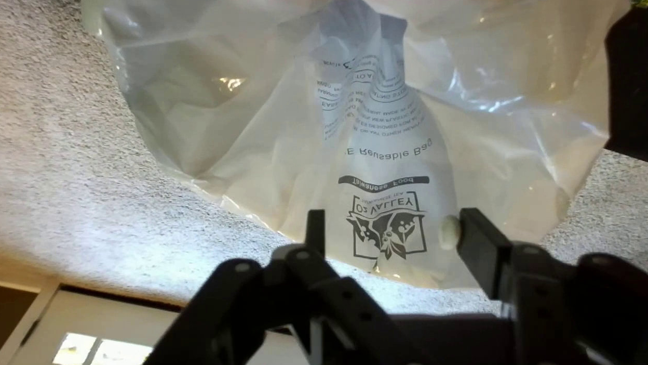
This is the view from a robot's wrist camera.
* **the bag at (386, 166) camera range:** 33.8 centimeters
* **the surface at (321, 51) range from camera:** 39.7 centimeters
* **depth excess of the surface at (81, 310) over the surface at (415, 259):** 210.5 centimeters
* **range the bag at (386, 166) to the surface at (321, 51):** 14.7 centimeters
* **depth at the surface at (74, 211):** 170.2 centimeters
